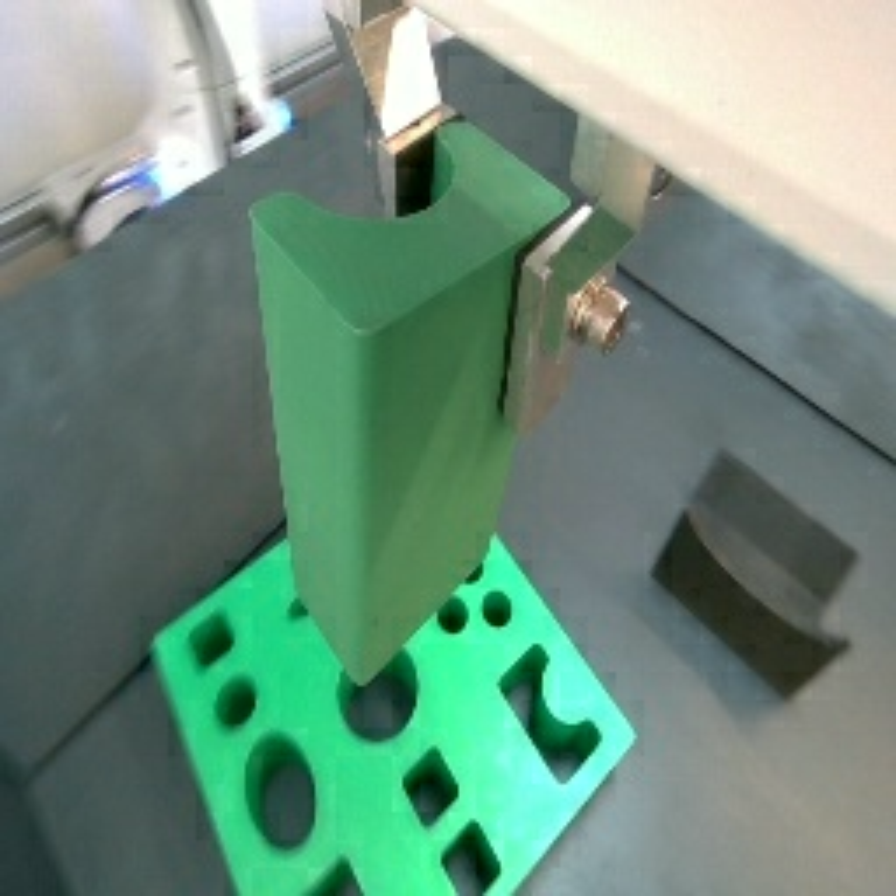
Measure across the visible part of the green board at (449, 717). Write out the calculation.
True size ≈ 28.1 cm
Edges: (181, 722), (622, 715)
Size in pixels = √((622 − 181)² + (722 − 715)²) = 441 px
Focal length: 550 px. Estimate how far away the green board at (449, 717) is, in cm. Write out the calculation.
Depth = focal length × true size ÷ size in pixels = 550 × 28.1 ÷ 441 = 35.0 cm
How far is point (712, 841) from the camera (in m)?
0.365
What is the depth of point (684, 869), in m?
0.357
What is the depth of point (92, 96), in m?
0.719
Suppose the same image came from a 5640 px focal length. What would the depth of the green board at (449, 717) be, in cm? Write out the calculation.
Depth = focal length × true size ÷ size in pixels = 5640 × 28.1 ÷ 441 = 359.4 cm
